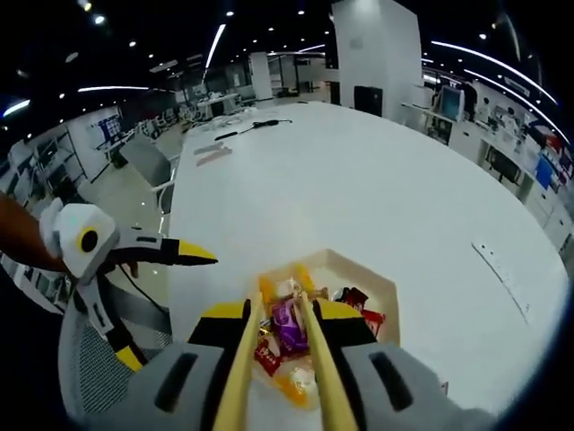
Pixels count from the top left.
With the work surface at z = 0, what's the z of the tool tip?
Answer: Approx. 0.128 metres
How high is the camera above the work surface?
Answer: Approx. 0.256 metres
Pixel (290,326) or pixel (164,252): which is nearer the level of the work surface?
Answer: Pixel (290,326)
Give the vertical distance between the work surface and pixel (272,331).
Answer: Approx. 0.016 metres
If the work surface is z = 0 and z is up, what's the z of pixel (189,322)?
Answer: Approx. 0.000 metres
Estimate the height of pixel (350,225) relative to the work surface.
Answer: Approx. 0.000 metres
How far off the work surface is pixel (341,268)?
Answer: Approx. 0.018 metres
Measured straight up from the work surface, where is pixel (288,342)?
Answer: Approx. 0.026 metres
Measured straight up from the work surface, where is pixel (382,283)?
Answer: Approx. 0.026 metres
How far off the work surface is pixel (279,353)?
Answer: Approx. 0.017 metres
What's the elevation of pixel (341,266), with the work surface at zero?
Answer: Approx. 0.021 metres
